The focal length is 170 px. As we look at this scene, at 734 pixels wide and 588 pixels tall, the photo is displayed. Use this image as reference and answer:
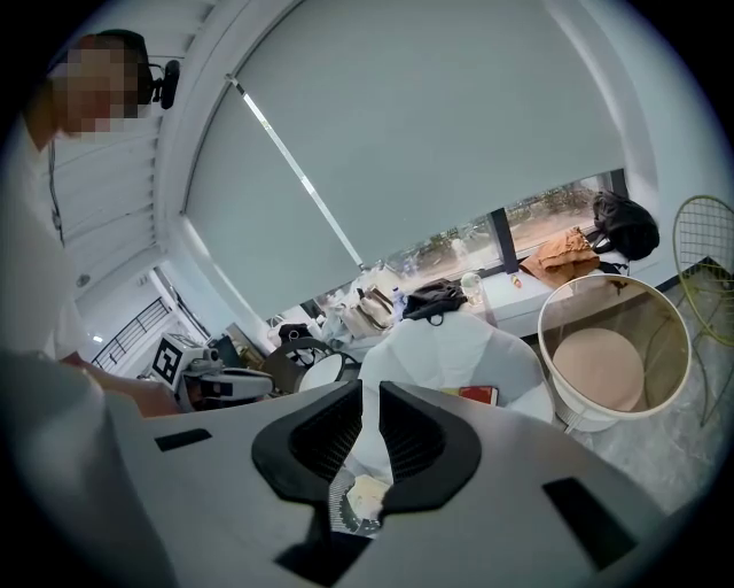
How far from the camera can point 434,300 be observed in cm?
77.2

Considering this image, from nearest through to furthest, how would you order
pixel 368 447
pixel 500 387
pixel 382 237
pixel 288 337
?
pixel 500 387 → pixel 368 447 → pixel 382 237 → pixel 288 337

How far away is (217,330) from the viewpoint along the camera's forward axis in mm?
2532

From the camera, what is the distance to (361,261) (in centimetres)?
108.6

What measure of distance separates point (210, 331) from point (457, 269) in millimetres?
4255

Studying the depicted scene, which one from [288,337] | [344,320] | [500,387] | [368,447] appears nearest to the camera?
[500,387]

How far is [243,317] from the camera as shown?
1867mm

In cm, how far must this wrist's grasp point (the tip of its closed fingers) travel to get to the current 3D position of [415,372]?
80.2

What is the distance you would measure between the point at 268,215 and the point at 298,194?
12.80 inches

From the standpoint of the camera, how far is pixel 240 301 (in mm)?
1870

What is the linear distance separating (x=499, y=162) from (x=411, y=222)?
515mm

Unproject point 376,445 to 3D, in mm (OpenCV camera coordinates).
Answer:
(46, 698, 659)

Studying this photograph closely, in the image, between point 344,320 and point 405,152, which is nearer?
point 405,152

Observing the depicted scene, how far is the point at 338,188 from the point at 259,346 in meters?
2.14

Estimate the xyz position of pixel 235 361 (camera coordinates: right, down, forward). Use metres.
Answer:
(-1.184, 0.601, 1.298)

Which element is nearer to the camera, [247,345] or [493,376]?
[493,376]

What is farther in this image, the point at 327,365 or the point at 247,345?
the point at 247,345

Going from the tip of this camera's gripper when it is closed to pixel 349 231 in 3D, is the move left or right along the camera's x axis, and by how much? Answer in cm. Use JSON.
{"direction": "left", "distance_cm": 9.7}

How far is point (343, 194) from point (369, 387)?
1.03m

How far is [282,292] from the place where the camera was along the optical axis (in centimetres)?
153.5

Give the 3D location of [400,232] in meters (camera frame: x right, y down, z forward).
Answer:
(0.184, -0.336, 0.901)

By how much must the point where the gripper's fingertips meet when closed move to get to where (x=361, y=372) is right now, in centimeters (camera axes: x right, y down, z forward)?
(-1.9, 35.9, 76.5)

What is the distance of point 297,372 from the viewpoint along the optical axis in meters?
1.18

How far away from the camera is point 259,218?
1132 mm

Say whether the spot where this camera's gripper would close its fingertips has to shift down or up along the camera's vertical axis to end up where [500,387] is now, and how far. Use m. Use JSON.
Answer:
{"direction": "down", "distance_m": 0.300}

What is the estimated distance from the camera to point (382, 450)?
0.64 meters

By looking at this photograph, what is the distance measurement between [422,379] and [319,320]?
3.605 feet
